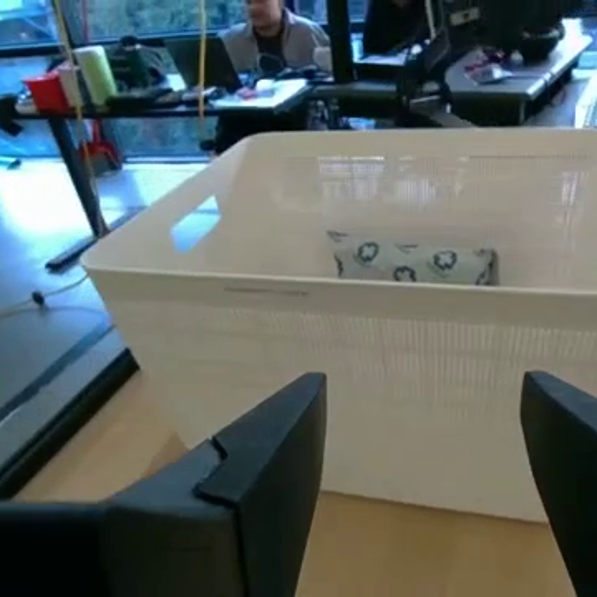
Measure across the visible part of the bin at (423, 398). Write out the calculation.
Real span ≈ 33.3 cm
Edge pixels: (378, 131), (378, 496)
Span in pixels = 496 − 131 = 365 px
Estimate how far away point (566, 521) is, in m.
0.08
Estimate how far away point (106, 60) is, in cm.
225.6
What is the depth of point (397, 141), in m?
0.52
